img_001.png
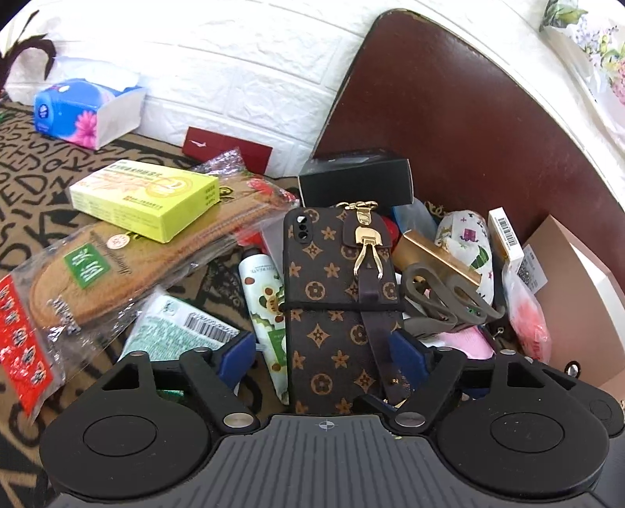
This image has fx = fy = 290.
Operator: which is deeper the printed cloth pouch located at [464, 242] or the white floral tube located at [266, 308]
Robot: The more distant is the printed cloth pouch.
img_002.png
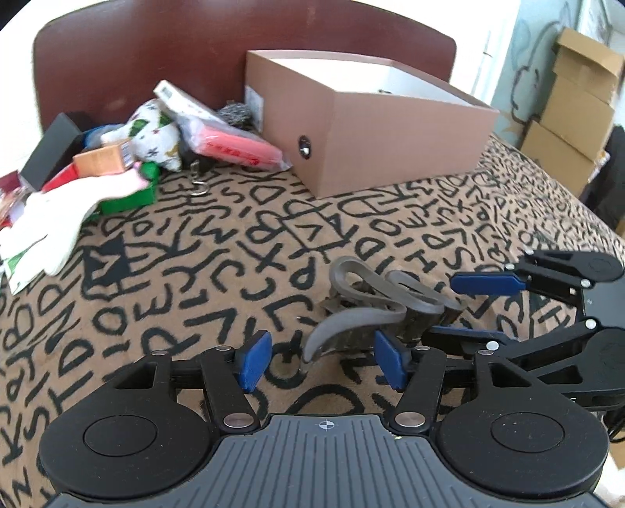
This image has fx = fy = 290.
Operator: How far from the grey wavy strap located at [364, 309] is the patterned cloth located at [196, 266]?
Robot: Around 134 millimeters.
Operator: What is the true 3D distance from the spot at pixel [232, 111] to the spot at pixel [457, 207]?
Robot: Around 339 millimeters.
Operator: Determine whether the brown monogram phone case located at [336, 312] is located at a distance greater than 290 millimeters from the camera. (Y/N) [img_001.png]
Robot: N
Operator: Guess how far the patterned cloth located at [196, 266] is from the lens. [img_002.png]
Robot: The depth is 208 millimeters.
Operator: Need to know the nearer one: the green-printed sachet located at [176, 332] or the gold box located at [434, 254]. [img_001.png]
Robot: Looks like the green-printed sachet.
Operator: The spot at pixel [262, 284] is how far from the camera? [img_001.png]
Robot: Its depth is about 191 millimeters.
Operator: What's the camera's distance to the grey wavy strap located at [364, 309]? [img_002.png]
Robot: It's 149 millimeters away.
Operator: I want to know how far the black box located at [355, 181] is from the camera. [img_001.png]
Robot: That's 249 millimeters.
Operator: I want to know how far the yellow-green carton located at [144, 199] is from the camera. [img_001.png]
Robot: Looks like 162 millimeters.
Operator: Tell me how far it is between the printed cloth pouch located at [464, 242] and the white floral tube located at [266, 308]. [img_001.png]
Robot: Just about 201 millimeters.
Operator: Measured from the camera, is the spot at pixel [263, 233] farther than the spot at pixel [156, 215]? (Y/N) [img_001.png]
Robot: Y
